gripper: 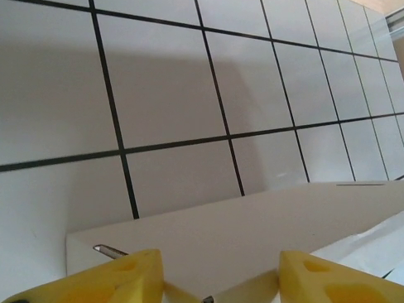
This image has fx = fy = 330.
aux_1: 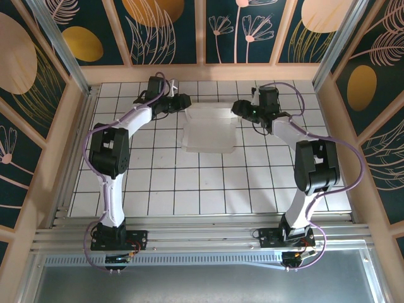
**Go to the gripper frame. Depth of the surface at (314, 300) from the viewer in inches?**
2.5 inches

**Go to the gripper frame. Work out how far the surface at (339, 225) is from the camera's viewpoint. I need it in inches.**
5.4 inches

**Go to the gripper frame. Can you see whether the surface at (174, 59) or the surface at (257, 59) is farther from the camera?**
the surface at (257, 59)

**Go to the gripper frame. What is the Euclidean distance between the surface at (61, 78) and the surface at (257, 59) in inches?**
7.8 inches

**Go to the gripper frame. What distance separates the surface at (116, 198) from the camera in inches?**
8.2 inches

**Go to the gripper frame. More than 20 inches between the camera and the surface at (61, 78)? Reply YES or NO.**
NO

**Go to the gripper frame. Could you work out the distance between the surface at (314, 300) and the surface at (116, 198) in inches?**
6.4 inches

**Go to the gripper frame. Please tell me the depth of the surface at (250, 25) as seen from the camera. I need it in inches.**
13.2 inches

